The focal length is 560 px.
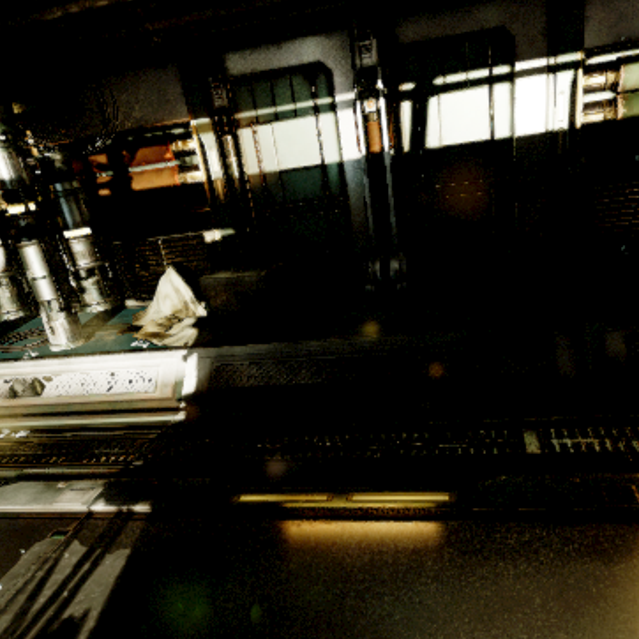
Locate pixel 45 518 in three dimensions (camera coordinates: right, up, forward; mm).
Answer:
(-1932, -1409, 3865)

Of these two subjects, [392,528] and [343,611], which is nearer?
[343,611]

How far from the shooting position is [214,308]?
624 centimetres

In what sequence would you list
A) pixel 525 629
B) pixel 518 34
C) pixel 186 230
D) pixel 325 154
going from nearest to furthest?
pixel 525 629, pixel 518 34, pixel 325 154, pixel 186 230

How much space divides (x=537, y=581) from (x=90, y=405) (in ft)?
14.6

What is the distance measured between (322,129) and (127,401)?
3537 millimetres

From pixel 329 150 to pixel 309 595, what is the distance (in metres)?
4.92

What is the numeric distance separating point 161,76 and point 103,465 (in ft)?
14.3

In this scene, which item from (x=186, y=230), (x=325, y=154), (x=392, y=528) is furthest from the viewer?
(x=186, y=230)

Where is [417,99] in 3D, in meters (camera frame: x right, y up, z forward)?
(1.01, 2.22, 6.13)

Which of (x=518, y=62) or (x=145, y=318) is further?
(x=145, y=318)

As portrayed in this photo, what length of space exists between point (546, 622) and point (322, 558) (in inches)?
47.3

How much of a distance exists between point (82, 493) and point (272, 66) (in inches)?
184

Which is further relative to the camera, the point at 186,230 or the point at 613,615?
the point at 186,230

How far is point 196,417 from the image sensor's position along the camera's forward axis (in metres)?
5.07

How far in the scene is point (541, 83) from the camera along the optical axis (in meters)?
5.83

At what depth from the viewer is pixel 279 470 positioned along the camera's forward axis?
13.1ft

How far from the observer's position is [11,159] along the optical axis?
5.67 metres

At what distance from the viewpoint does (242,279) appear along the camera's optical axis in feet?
19.6

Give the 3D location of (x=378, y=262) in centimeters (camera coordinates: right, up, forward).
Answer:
(66, 60, 639)

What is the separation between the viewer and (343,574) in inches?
114

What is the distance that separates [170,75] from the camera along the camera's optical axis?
21.5 ft

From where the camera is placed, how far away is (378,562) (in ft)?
9.65
